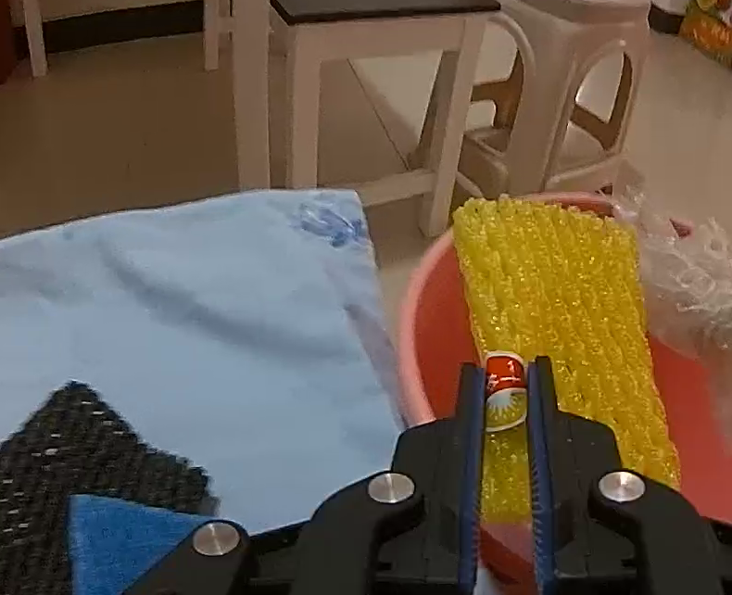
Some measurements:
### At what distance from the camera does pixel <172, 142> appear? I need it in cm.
The camera is 122.0cm from pixel <172, 142>.

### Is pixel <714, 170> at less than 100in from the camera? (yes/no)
yes

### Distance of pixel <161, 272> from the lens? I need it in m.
It's about 0.276m away.

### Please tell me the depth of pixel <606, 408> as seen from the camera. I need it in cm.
About 12.7cm from the camera.

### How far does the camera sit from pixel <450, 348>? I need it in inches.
Pixel <450, 348> sits about 10.7in away.

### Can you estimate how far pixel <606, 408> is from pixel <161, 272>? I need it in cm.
Just about 22.3cm.

